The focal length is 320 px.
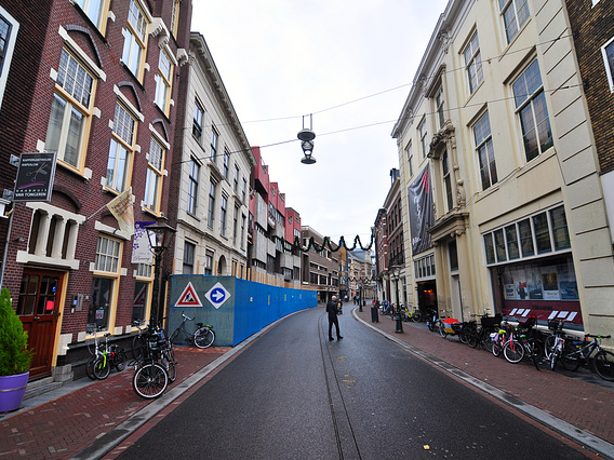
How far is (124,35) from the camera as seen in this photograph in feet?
34.4

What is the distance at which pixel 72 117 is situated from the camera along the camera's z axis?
822 cm

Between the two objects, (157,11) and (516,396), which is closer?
(516,396)

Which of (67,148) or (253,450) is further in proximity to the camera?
(67,148)

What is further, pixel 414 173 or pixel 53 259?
pixel 414 173

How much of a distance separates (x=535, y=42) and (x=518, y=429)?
34.8ft

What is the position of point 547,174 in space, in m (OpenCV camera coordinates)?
(6.93, -1.60, 9.16)

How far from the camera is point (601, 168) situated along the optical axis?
288 inches

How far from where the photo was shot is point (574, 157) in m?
7.98

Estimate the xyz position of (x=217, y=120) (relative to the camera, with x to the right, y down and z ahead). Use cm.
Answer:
(-549, -676, 1994)

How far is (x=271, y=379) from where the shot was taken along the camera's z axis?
7197 mm

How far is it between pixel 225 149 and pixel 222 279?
12.0m

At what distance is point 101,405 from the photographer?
18.9 feet

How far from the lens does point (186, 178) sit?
15.0m

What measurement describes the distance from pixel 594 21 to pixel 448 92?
882 centimetres

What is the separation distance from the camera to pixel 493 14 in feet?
40.0

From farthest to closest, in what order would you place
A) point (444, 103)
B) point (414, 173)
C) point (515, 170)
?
point (414, 173) → point (444, 103) → point (515, 170)

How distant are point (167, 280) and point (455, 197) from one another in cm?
1348

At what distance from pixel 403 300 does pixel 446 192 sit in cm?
1498

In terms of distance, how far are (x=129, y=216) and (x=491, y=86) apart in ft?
43.7

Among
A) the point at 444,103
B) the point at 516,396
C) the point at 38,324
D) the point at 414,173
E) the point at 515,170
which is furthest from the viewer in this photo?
the point at 414,173

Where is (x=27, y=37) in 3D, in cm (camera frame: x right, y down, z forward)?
(-564, -390, 661)

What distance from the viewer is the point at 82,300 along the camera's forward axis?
26.2 feet
